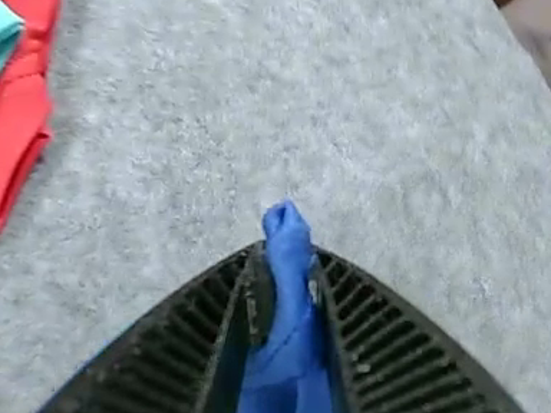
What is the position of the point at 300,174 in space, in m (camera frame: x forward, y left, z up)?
(0.268, -0.010, 0.013)

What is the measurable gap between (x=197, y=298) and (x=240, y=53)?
0.16 meters

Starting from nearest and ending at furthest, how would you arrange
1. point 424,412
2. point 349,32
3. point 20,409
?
point 424,412 → point 20,409 → point 349,32

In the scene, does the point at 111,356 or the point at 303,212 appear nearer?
the point at 111,356

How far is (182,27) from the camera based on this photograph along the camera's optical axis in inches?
9.88

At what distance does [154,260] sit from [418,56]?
150 mm

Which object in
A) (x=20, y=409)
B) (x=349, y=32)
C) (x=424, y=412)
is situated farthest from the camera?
(x=349, y=32)

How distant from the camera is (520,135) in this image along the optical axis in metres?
0.32

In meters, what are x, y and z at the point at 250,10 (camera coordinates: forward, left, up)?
(0.262, 0.010, 0.080)

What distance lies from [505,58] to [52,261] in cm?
22.7

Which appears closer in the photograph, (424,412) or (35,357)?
(424,412)

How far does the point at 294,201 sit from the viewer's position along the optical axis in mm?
267

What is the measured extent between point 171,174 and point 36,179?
46 mm

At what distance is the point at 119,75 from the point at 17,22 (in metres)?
0.05

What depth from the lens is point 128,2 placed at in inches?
9.60

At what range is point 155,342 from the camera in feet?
0.35

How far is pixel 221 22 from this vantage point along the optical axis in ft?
0.84

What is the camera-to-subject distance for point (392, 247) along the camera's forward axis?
284 millimetres

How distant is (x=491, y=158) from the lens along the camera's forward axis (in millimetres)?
308

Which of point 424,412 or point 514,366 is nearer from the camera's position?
point 424,412

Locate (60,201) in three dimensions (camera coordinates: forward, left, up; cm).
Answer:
(23.1, 7.4, 0.2)

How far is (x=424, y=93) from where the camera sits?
294 mm
